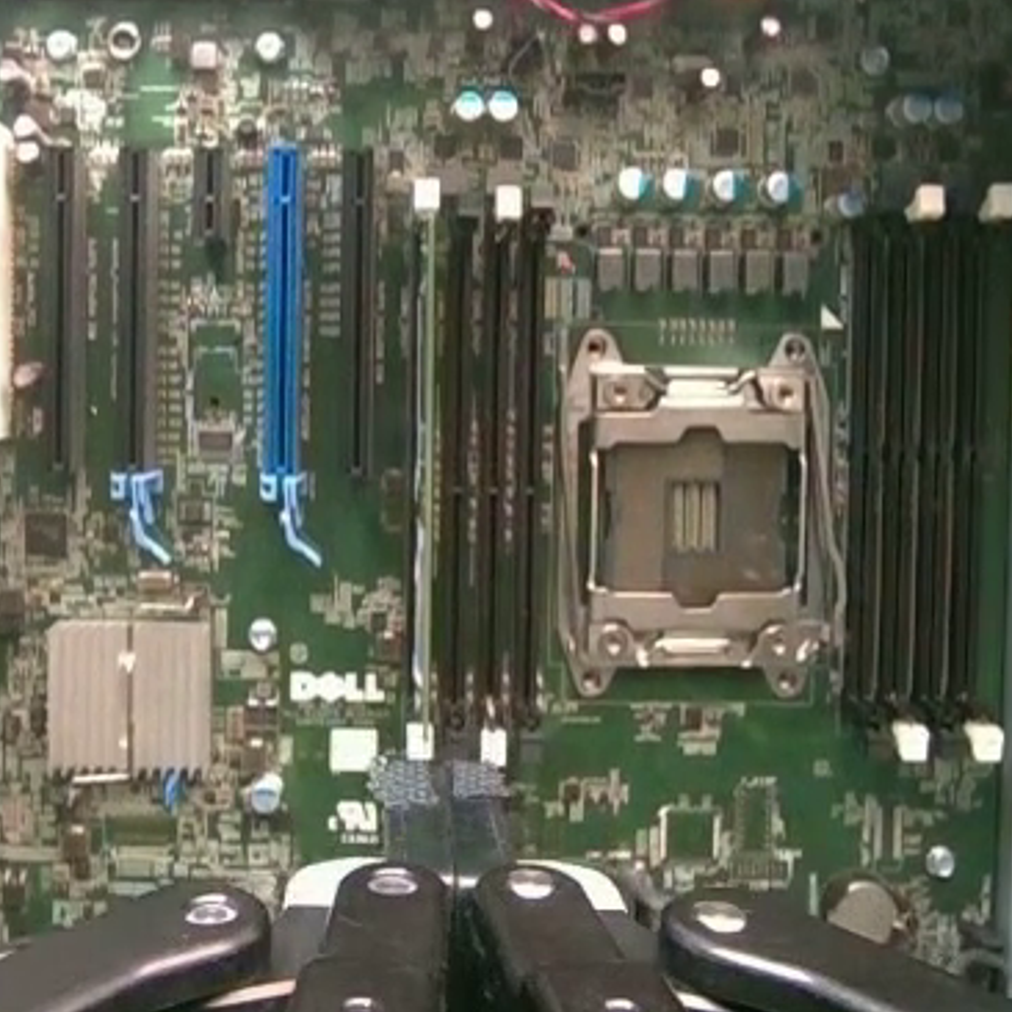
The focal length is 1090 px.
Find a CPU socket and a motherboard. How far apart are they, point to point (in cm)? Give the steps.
CPU socket: at (689, 482), depth ≈ 30.8 cm
Motherboard: at (413, 380), depth ≈ 30.9 cm
Offset across the image ≈ 8.3 cm
Depth offset = 30.9 − 30.8 = 0.1 cm
Total distance = √(offset across the image² + depth offset²) = √(8.3² + 0.1²) = 8.3 cm
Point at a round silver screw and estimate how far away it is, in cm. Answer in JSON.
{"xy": [529, 883], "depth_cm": 9.9}
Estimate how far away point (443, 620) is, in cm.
30.8
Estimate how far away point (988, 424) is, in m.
0.310
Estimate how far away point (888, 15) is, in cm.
30.9
